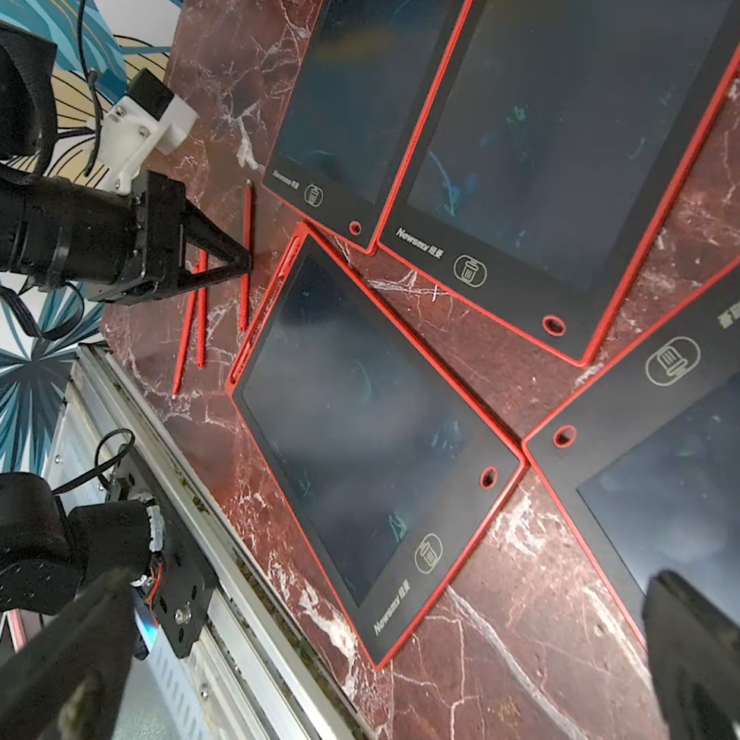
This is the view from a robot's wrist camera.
Measured from the fingertips, the tablet at <394, 462> is 0.190 meters away.
